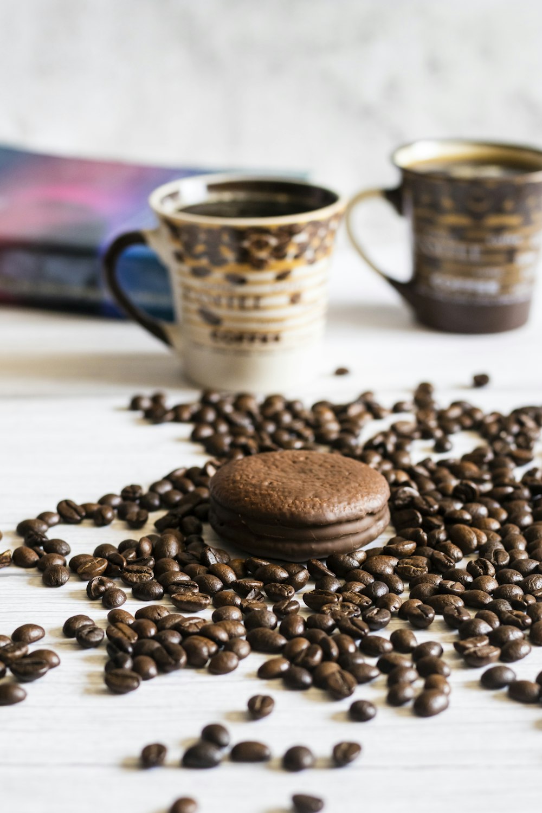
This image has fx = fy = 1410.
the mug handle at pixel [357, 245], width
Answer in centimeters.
In reality, the mug handle at pixel [357, 245] is 2.7 cm wide.
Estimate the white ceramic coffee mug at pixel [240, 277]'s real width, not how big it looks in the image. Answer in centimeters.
The white ceramic coffee mug at pixel [240, 277] has a width of 9.0 cm.
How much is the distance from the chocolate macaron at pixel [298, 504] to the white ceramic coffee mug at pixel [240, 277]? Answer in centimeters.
The distance of the chocolate macaron at pixel [298, 504] from the white ceramic coffee mug at pixel [240, 277] is about 13.9 cm.
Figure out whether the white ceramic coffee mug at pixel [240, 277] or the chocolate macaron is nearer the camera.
For the chocolate macaron versus the white ceramic coffee mug at pixel [240, 277], closer to the camera is the chocolate macaron.
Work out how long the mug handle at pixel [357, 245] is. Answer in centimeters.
End to end, the mug handle at pixel [357, 245] spans about 5.4 cm.
